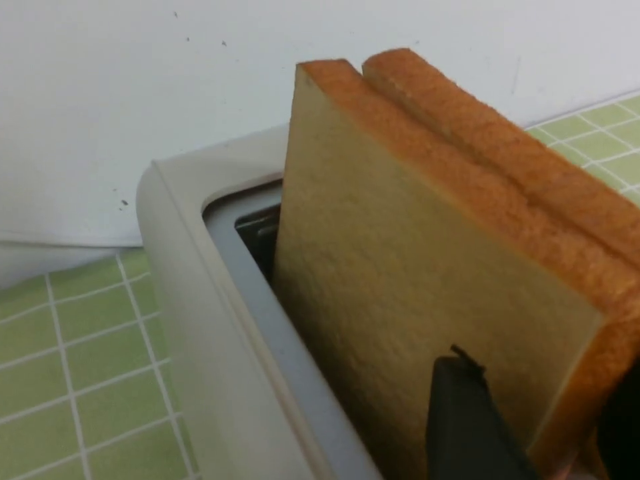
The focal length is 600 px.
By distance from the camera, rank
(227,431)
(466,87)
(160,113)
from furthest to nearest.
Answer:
(466,87) > (160,113) > (227,431)

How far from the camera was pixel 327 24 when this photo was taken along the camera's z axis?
1.369 ft

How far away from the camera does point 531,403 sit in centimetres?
11.3

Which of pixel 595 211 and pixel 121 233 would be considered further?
pixel 121 233

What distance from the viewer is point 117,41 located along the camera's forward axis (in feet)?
1.183

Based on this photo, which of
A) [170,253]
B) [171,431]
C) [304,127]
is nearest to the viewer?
[304,127]

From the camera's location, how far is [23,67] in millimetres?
345

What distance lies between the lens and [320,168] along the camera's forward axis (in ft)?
0.542

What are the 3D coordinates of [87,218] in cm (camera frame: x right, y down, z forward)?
(-16.3, -1.5, 41.8)

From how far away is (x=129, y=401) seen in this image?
33.3 cm

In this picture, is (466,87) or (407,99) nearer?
(407,99)

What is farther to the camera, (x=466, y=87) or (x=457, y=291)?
(x=466, y=87)

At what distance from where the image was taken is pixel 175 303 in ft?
0.610

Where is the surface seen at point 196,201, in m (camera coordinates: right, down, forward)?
(-0.041, -0.013, 0.199)

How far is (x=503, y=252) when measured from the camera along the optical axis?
0.373 ft

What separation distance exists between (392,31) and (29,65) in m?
0.246

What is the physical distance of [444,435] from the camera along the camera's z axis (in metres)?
0.090

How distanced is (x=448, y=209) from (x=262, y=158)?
11.1 centimetres

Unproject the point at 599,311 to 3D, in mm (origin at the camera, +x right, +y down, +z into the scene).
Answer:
(45, 12, 99)

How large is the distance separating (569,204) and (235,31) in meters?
0.318

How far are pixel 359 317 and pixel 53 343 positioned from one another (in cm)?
27.4

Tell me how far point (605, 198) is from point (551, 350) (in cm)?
3.4

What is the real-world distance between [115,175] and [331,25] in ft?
0.593
